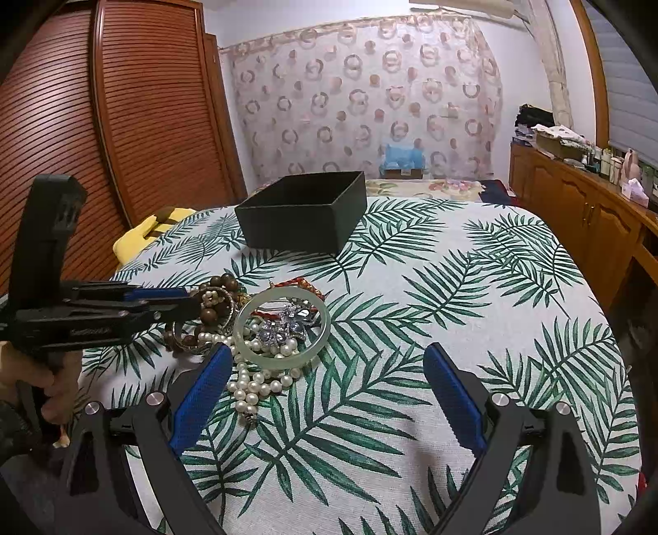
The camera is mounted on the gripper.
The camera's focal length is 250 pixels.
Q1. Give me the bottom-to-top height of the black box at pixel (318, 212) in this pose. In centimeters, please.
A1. Roughly 5.6 cm.

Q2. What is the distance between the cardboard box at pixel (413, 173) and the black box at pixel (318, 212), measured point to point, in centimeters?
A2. Roughly 182.2 cm.

